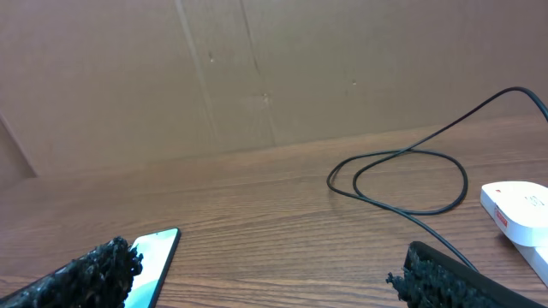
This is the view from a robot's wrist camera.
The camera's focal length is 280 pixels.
### Would lifting the phone at (157, 244) straight up in the picture leave it on the left side of the image?
yes

### If I want to set a napkin beside the white adapter at (515, 200) on the side away from the phone at (157, 244), which side of the white adapter at (515, 200) is that in the image, left or right?
right

